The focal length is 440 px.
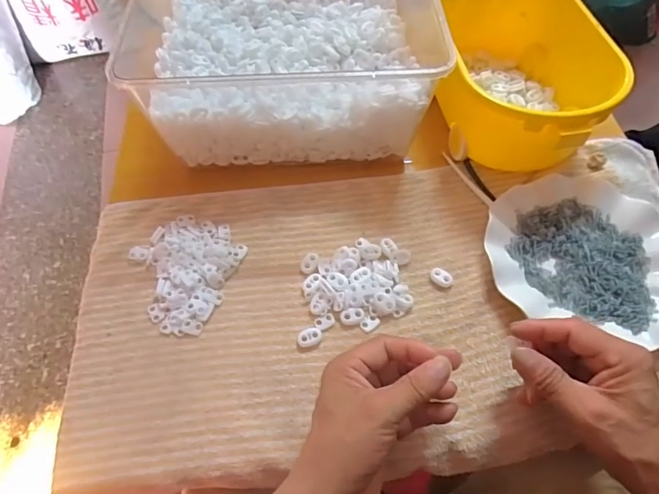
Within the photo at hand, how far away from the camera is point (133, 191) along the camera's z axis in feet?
1.619

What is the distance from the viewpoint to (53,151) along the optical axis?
4.030 feet

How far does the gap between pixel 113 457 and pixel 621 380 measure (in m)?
0.381

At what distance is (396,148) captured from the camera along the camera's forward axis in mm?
473

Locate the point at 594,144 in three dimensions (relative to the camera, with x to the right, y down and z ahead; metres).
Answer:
(0.305, -0.118, 0.506)

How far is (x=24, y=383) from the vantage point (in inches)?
34.80

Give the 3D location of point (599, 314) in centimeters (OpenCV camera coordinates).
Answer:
(24.4, 6.1, 39.6)

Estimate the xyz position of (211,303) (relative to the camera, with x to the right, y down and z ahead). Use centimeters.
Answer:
(-11.1, 5.3, 41.1)

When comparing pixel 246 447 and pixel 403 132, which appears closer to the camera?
pixel 246 447

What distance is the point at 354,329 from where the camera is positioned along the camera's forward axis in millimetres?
400

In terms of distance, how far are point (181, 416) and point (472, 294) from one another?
0.281 meters

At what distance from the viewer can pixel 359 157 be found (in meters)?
0.481

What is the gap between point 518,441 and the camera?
0.355 m

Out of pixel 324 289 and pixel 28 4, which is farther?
pixel 28 4

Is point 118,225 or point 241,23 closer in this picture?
point 118,225

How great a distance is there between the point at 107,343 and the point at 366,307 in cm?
23.9

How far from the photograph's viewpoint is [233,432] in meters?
0.356

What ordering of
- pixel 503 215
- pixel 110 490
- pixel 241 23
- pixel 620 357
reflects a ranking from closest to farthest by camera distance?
pixel 620 357, pixel 110 490, pixel 503 215, pixel 241 23

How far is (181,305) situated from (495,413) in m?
0.291

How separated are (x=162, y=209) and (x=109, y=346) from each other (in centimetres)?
15.0

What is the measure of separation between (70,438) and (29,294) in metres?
0.794

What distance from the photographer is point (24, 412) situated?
0.849 meters

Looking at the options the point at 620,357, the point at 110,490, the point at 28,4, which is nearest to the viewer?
the point at 620,357
